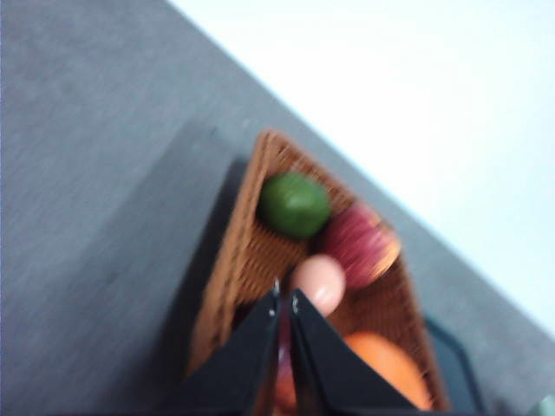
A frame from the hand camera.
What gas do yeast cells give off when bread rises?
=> Carbon dioxide
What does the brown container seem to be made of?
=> It looks like cardboard or wood, though the blur makes it hard to be certain.
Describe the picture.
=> A blurry, tilted view shows a brown box holding several rounded, fruit-like items on a dark gray surface, with dark gripper fingers at the bottom edge.
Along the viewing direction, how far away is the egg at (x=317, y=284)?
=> 0.293 m
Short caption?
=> Box of colorful rounded items on a dark surface
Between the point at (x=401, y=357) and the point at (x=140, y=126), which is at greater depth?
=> the point at (x=140, y=126)
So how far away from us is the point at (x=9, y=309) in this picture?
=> 0.182 m
